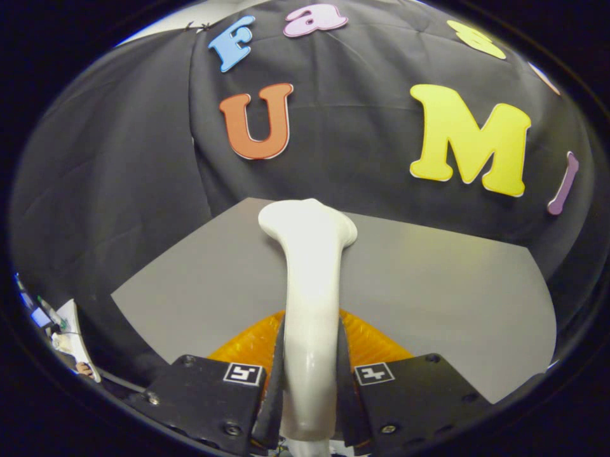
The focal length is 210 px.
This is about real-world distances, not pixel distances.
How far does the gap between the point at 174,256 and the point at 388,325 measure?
25.9 centimetres

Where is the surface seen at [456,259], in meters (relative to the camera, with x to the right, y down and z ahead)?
(0.188, 0.043, 0.200)

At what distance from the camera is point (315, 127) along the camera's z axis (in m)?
0.525

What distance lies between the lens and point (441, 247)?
0.735 feet

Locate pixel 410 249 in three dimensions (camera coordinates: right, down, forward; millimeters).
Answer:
(129, 30, 226)

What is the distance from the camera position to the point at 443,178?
451 millimetres

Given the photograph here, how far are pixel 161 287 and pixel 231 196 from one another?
2.128ft

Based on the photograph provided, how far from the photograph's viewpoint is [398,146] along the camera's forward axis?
1.528 feet

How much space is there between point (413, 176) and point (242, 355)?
0.584m

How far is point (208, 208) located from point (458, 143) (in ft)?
3.280

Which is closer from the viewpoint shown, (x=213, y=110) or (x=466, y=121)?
(x=466, y=121)

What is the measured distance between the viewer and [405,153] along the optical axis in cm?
46.9

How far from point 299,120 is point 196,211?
0.621 metres

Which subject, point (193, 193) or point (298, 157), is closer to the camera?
point (298, 157)

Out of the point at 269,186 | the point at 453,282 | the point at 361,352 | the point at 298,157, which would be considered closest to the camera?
the point at 361,352

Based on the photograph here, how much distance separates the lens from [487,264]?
18.0 cm

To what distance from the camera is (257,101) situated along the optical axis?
0.543m

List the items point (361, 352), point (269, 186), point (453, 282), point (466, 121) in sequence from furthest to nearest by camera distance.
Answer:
point (269, 186), point (466, 121), point (453, 282), point (361, 352)

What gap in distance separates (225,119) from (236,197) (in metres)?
0.360

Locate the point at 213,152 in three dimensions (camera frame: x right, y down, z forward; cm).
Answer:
(-36.0, -33.8, 68.6)

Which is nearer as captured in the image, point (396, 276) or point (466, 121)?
point (396, 276)

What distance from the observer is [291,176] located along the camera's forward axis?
646 millimetres

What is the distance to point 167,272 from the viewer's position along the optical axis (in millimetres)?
198
